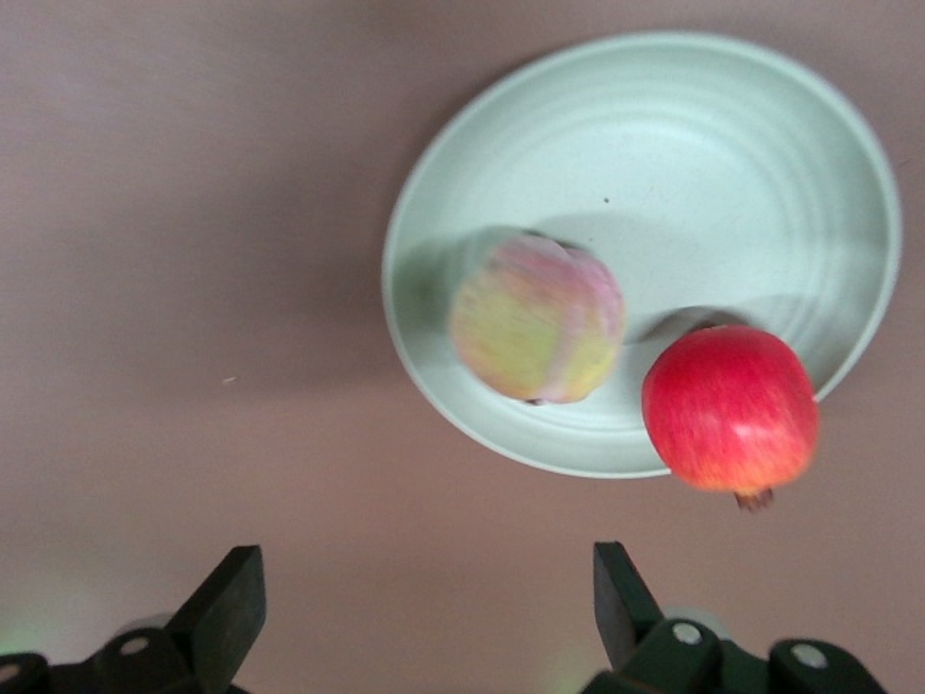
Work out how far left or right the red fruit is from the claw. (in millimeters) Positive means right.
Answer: +125
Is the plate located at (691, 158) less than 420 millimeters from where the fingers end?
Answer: Yes
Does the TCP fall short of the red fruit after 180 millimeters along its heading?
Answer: No
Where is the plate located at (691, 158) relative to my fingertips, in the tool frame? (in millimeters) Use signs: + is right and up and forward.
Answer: +110, +133, +94
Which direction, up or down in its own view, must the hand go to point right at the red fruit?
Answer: up
